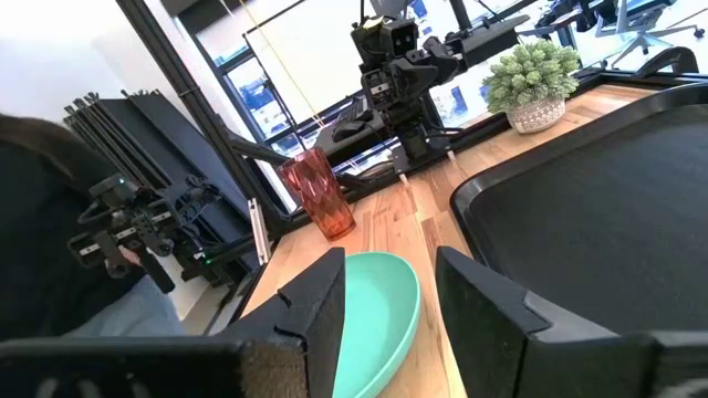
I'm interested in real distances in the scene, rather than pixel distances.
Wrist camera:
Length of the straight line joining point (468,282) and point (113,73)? Just about 354.5 cm.
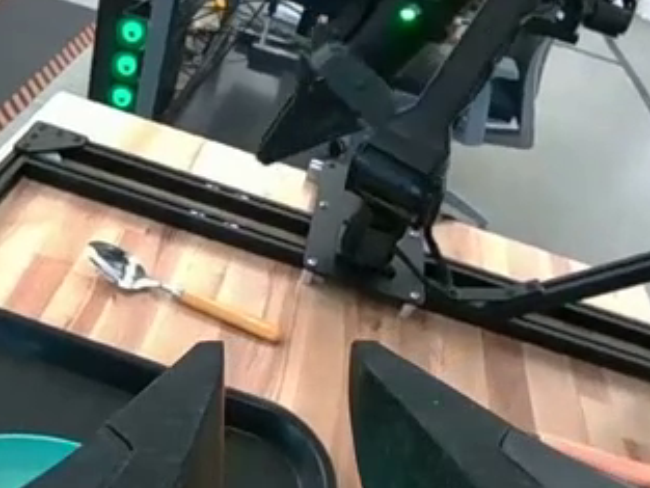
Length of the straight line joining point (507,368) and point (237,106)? Just about 204.9 cm.
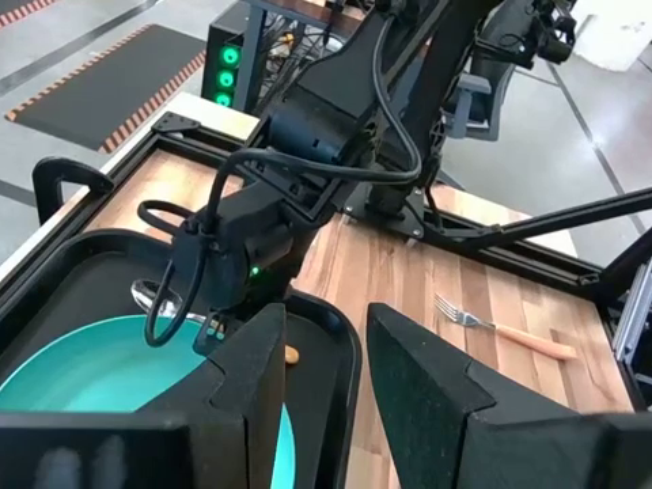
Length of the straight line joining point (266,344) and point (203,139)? Just about 67.2 cm.
